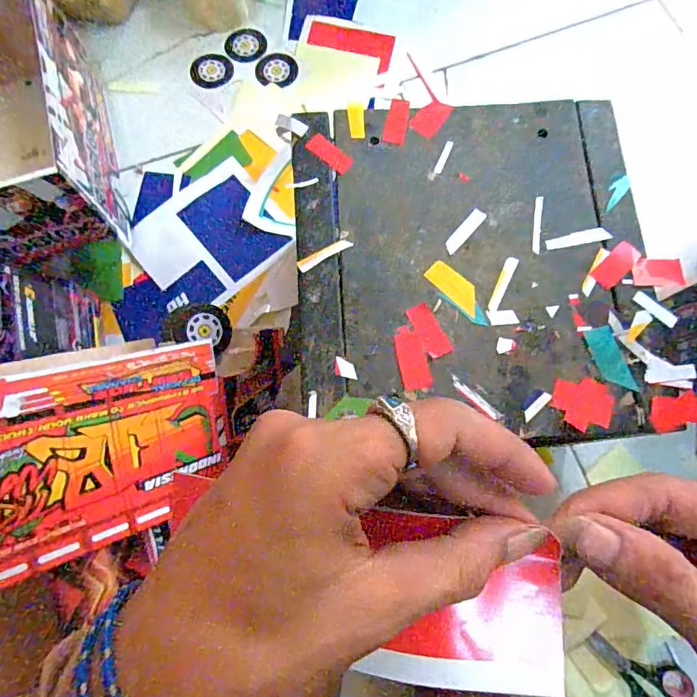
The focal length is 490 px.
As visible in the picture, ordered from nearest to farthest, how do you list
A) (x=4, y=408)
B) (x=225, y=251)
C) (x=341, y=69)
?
(x=4, y=408)
(x=225, y=251)
(x=341, y=69)

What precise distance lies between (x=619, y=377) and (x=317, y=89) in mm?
516

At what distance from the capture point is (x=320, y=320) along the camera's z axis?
0.360 metres

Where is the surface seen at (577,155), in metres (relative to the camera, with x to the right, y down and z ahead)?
(0.184, -0.156, 0.391)

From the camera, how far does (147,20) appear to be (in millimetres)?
650

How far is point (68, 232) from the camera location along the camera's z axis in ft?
1.510

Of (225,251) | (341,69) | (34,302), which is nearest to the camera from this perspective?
(34,302)

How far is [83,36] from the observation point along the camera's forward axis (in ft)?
2.019

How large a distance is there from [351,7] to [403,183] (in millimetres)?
439

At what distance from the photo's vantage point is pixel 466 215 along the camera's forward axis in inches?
15.03

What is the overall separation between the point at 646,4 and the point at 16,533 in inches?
36.57

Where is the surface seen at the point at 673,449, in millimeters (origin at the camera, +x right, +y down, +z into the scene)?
(363, 113, 542)

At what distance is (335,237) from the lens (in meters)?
0.375

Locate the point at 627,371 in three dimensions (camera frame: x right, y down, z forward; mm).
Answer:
(200, 16, 348)

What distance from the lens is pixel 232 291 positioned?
1.892ft

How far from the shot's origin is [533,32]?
661 millimetres

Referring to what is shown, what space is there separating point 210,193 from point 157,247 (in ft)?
0.308

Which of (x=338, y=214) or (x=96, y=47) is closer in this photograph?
(x=338, y=214)

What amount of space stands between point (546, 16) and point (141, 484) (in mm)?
761

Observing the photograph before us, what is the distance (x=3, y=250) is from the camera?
0.447 m

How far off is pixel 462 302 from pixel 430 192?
95 millimetres

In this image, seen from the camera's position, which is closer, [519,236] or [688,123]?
[519,236]
